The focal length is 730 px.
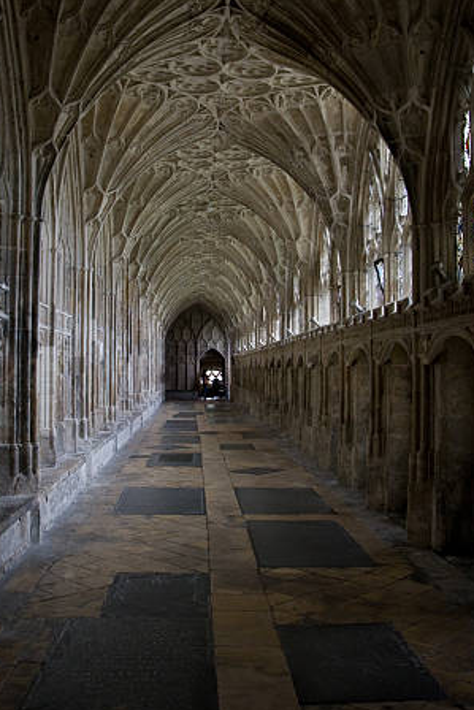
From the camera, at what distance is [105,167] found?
16.9m

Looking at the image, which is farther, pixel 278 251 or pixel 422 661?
pixel 278 251

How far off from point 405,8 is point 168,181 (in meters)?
13.5

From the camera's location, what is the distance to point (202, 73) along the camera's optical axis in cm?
1463

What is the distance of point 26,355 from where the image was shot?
1051cm

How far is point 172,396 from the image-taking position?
58.9 meters

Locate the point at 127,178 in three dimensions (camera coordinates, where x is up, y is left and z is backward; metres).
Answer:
(4.38, 2.71, -17.79)

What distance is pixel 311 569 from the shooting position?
8408 millimetres

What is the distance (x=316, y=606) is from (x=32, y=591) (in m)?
2.83

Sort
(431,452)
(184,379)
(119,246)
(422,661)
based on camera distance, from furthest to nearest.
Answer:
(184,379) > (119,246) > (431,452) > (422,661)

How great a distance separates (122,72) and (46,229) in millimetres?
3248

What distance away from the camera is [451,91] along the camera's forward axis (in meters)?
10.1

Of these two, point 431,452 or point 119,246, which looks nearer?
point 431,452

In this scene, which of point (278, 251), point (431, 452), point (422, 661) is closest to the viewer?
point (422, 661)

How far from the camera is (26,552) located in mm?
8910

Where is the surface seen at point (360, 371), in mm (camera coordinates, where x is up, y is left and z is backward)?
(-317, -2403, -14335)

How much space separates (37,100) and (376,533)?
8072 millimetres

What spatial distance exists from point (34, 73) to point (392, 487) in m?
8.48

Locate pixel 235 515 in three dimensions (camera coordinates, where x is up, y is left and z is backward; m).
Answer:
(-2.46, 0.03, -11.33)

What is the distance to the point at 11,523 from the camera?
831 cm

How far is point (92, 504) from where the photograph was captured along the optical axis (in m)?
12.1

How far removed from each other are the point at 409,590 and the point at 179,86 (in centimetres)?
1167

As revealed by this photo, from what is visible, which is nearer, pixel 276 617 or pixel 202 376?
pixel 276 617
